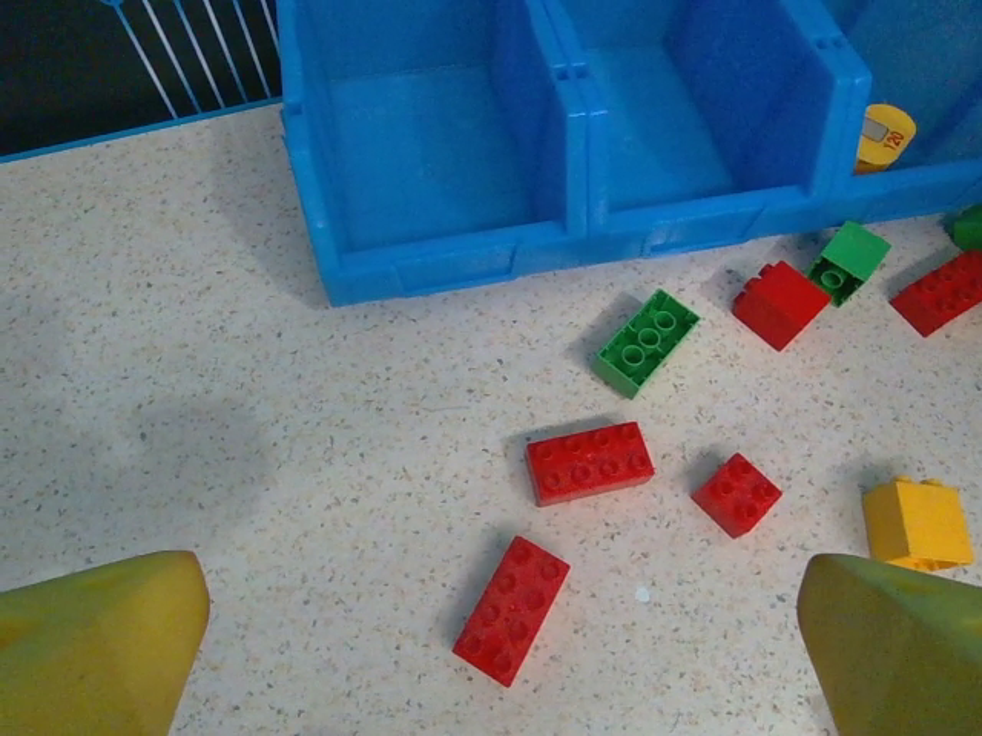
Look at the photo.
What's the hand-relative offset to the red lego at pixel (496,640)?
[A] 0.1 cm left; 17.1 cm up; 12.5 cm forward
[B] 0.1 cm left; 17.1 cm down; 12.5 cm forward
Answer: [B] 0.1 cm left; 17.1 cm down; 12.5 cm forward
Before approaching the bright blue three-compartment plastic tray at pixel (479,141), how far must I move horizontally and vertically to be lined up?
[A] 1.7 cm left; 2.1 cm down
[B] 1.7 cm left; 2.1 cm up
Answer: [B] 1.7 cm left; 2.1 cm up
How far forward, along the gripper's axis, is the green lego at pixel (646,341) from the tips of the jaws?
[A] 12.7 cm
[B] 26.4 cm
Answer: [B] 26.4 cm
Along the approach direction, how far is the bright blue three-compartment plastic tray at pixel (479,141) past the fingertips?
[A] 58.0 cm
[B] 40.5 cm
Answer: [B] 40.5 cm
